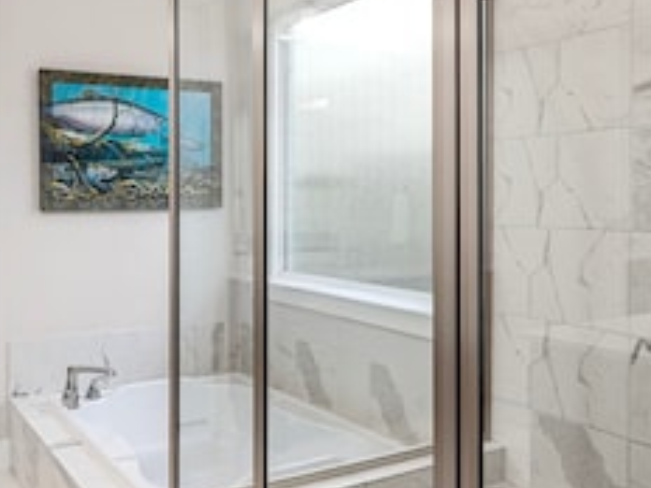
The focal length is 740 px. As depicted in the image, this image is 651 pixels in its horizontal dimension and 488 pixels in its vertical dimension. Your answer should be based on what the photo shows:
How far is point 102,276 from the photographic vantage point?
11.8 feet

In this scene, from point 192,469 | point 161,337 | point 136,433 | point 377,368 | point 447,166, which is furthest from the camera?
point 161,337

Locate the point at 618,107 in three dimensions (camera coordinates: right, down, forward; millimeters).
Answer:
(517, -248, 1357)

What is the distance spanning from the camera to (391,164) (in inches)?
58.2

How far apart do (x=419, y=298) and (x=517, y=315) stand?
0.60 ft

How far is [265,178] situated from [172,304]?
0.66 meters

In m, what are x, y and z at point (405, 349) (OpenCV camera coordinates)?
(0.15, 0.20, 1.51)

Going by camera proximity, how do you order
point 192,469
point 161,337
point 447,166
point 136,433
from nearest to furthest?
point 447,166 < point 192,469 < point 136,433 < point 161,337

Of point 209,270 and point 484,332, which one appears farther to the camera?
point 209,270

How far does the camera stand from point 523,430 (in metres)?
1.34

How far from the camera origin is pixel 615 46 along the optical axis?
1366 millimetres

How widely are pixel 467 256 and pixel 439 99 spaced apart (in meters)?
0.26

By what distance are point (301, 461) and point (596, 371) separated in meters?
0.69

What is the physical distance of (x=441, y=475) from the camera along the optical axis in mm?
1255

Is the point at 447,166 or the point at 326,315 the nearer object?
the point at 447,166

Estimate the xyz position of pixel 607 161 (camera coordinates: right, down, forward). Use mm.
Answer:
(497, -153, 1362)

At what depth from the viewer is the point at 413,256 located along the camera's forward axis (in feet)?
4.58

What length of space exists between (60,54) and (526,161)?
275 cm

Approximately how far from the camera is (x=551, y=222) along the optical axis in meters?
1.33

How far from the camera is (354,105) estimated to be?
1.59m

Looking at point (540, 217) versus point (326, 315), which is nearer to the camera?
point (540, 217)

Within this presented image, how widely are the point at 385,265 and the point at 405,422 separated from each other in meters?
0.31

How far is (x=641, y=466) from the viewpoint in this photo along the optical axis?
1.41 m
